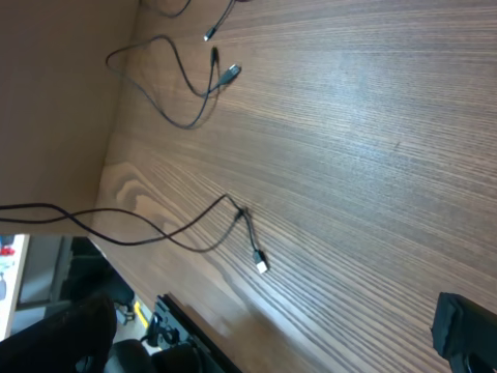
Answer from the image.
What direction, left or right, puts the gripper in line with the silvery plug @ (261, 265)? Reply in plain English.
In this image, the silvery plug @ (261, 265) sits on the gripper's left.

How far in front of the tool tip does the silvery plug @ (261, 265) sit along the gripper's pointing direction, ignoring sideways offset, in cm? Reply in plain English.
Looking down the gripper's axis, the fingertips are behind the silvery plug @ (261, 265) by 30.7 cm.

